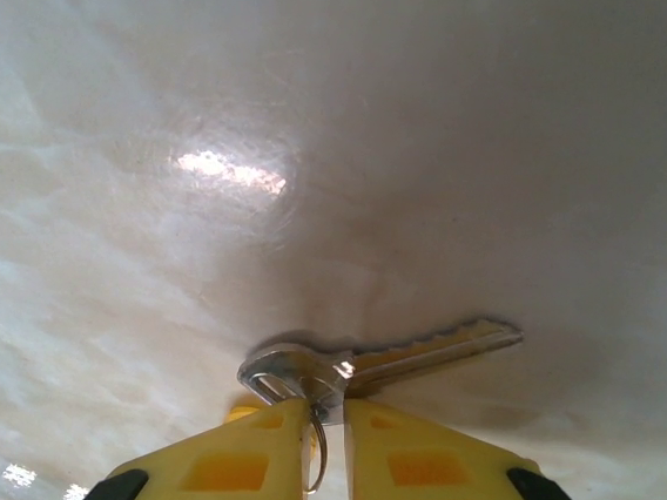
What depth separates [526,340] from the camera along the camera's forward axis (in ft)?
0.239

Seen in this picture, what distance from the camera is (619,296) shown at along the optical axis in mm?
64

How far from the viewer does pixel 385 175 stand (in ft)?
0.200

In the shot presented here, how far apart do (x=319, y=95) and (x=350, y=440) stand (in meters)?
0.057

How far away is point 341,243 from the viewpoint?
7.0 cm

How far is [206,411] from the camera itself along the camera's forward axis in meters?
0.111

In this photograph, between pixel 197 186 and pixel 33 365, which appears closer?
pixel 197 186

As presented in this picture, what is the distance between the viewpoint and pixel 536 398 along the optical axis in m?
0.080

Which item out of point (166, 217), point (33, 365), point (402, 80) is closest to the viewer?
point (402, 80)

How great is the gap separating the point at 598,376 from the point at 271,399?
0.061 meters

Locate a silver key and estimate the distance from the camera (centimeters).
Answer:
(419, 352), 8.0 centimeters

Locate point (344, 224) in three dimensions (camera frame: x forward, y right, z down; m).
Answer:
(0.067, 0.002, -0.004)

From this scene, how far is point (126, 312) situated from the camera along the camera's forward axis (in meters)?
0.094

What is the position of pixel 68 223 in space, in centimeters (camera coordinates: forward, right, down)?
(8.2, -4.8, -0.5)

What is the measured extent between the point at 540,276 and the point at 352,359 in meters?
0.036

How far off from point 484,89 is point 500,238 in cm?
2.1

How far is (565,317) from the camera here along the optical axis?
68 mm
